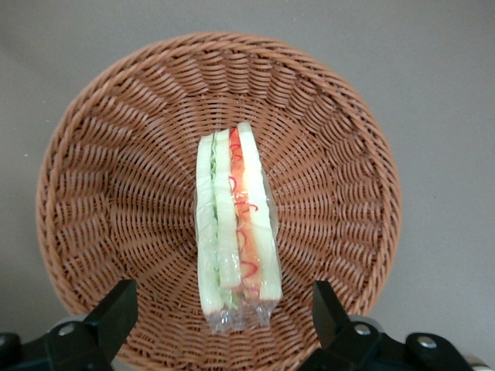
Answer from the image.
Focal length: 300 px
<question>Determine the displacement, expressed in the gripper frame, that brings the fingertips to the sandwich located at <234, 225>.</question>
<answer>right by 0.3 cm, then up by 2.4 cm, then forward by 3.5 cm</answer>
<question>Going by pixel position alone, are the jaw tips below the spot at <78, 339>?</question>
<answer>no</answer>
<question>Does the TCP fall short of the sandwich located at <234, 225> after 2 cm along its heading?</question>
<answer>yes</answer>
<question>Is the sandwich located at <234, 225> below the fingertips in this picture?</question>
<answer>no</answer>
